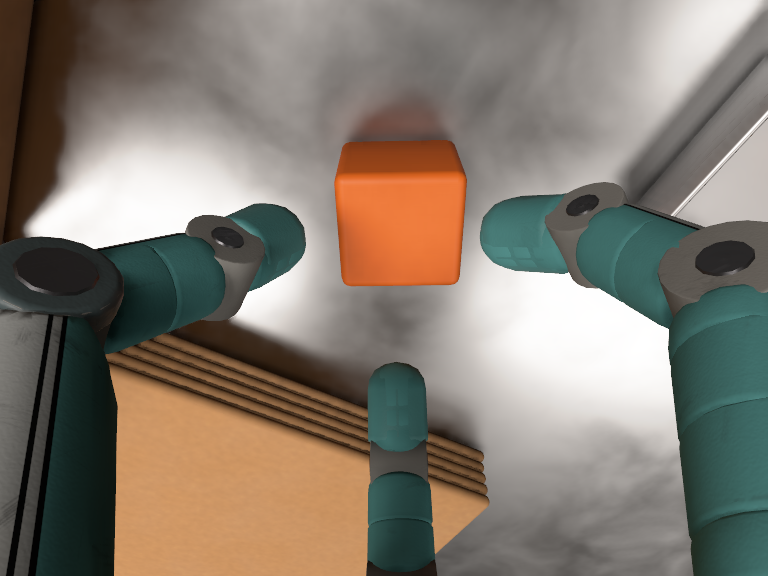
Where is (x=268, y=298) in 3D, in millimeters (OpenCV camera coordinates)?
(-62, 6, 268)

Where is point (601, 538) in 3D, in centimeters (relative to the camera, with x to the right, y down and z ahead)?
(17.0, 19.6, 39.2)

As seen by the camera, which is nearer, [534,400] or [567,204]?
[567,204]

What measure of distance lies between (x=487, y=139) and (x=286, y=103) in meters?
0.09

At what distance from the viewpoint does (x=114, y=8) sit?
193 mm

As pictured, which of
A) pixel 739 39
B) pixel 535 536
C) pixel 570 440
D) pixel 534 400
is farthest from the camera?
pixel 535 536

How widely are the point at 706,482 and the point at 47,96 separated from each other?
0.846 ft

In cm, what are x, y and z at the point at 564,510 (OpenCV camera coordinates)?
(13.4, 16.5, 37.2)

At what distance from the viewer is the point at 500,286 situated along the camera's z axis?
263 mm

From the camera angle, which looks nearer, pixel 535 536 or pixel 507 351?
pixel 507 351

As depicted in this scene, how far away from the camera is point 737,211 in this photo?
0.773 ft

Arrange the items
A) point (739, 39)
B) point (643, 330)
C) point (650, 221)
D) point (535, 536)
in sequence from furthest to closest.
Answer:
point (535, 536)
point (643, 330)
point (739, 39)
point (650, 221)

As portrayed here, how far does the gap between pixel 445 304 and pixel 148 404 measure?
0.16 meters

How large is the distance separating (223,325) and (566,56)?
213 mm

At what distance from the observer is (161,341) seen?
275 mm

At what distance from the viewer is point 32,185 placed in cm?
23.3

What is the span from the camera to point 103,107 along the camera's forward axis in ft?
0.70

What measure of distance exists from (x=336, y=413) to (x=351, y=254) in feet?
0.43

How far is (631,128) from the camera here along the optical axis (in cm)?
21.7

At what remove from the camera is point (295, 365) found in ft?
0.96

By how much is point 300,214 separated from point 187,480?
17.2 cm

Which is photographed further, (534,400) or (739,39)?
(534,400)

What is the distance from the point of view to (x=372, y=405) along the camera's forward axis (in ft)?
0.59
